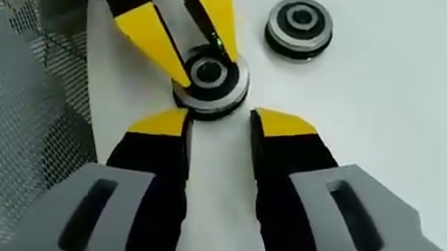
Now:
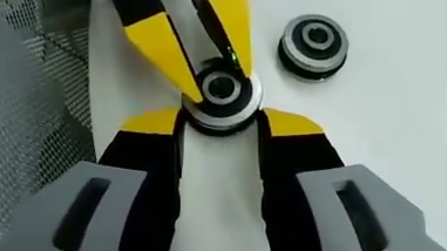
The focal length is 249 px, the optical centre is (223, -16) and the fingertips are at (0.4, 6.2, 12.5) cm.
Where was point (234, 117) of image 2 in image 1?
[221, 101]
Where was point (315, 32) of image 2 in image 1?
[299, 14]
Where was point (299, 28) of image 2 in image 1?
[284, 11]
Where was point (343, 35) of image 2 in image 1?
[327, 15]
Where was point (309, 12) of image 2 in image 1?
out of view
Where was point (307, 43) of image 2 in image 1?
[292, 25]
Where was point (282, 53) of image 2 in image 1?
[267, 34]
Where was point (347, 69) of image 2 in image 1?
[333, 48]
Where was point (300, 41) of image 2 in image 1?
[285, 23]
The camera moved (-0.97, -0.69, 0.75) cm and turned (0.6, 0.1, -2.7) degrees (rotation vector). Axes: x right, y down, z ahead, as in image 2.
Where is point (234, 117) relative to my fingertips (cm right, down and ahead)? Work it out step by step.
Match in image 1: (221, 101)
Lens distortion: too large to triangulate
Depth ≈ 10.8 cm
Right of the camera ≈ 0.5 cm
Down from the camera ≈ 6.5 cm
Offset = (right, down, depth) − fingertips = (0.5, 6.5, 10.8) − (0.4, 6.2, 12.5) = (0.1, 0.3, -1.7) cm
Between the fingers? yes
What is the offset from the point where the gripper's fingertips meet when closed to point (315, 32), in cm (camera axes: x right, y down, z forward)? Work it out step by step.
Match in image 1: (299, 14)
Lens distortion: too large to triangulate
Depth ≈ 14.0 cm
Right of the camera ≈ 5.5 cm
Down from the camera ≈ 2.9 cm
Offset = (right, down, depth) − fingertips = (5.5, 2.9, 14.0) − (0.4, 6.2, 12.5) = (5.1, -3.3, 1.5) cm
Between the fingers? no
